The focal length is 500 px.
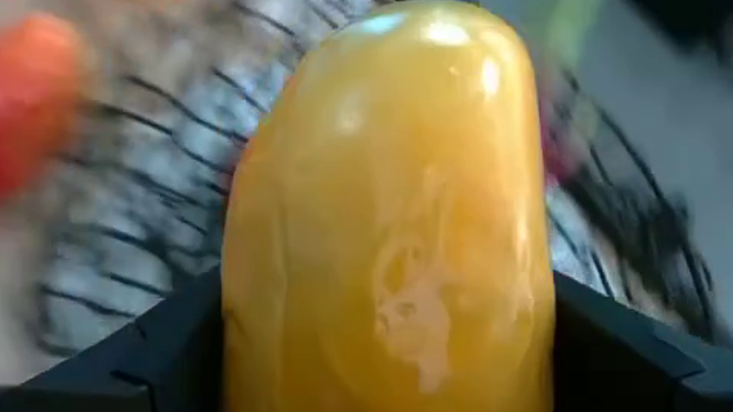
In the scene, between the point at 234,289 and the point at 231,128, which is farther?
the point at 231,128

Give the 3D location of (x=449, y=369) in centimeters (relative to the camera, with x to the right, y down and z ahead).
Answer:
(1.1, 2.2, 6.7)

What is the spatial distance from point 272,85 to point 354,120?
289 mm

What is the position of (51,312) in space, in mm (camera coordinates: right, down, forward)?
(-155, 53, 239)

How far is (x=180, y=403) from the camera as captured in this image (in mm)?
69

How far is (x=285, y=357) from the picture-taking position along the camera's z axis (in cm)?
6.8

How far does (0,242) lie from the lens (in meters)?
0.245

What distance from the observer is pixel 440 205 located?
0.229ft

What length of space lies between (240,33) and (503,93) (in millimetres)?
319

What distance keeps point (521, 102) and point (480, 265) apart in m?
0.029

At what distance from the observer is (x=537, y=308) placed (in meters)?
0.075

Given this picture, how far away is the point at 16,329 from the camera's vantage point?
231mm

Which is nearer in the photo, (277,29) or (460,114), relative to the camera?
(460,114)

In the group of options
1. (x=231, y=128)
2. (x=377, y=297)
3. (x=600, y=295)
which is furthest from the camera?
(x=231, y=128)

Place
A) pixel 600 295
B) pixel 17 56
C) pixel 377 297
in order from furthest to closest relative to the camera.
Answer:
1. pixel 17 56
2. pixel 600 295
3. pixel 377 297

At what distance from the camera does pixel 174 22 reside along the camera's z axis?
0.341 m

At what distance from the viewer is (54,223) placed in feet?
0.846

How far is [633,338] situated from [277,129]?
0.198 feet

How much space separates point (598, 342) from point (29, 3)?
367 mm

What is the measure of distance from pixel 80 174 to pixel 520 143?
10.56 inches

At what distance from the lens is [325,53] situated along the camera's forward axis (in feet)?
0.271

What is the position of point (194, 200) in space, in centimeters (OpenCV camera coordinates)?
(-10.0, -0.3, 28.7)
